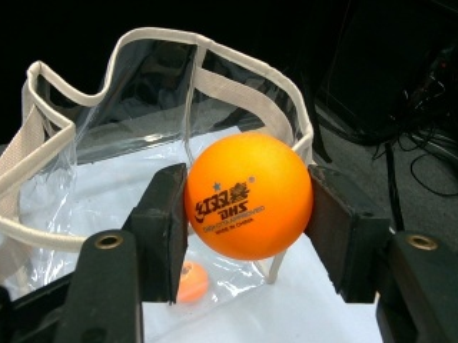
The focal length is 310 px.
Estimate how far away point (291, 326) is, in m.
0.33
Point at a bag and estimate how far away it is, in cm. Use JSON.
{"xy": [186, 93], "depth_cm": 36.0}
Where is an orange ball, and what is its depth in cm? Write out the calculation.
Pixel: (193, 287)
Endpoints: (190, 302), (197, 263)
Size in pixels = √((197 − 190)² + (302 − 263)²) = 40 px
Physical size ≈ 4.1 cm
Distance from the camera = focal length × physical size ÷ size in pixels = 310 × 4.1 ÷ 40 = 31.8 cm
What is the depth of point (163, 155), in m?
0.47
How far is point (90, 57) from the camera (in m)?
1.17
